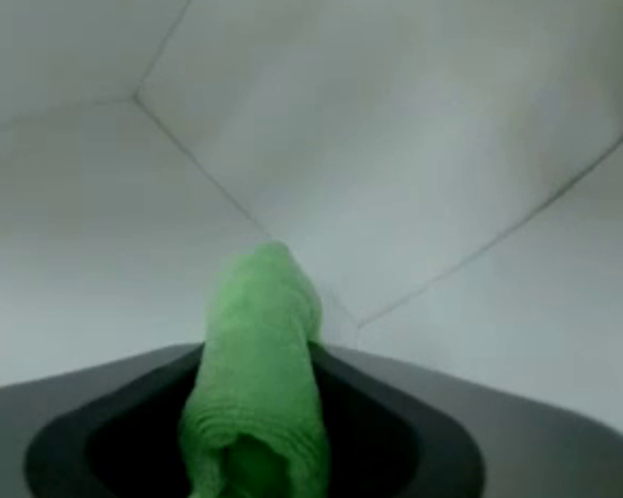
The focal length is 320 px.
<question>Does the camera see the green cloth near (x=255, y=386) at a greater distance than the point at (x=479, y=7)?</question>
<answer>no</answer>
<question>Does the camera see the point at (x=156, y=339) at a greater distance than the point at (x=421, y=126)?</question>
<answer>no</answer>
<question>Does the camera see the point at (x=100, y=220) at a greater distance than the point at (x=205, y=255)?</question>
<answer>no</answer>
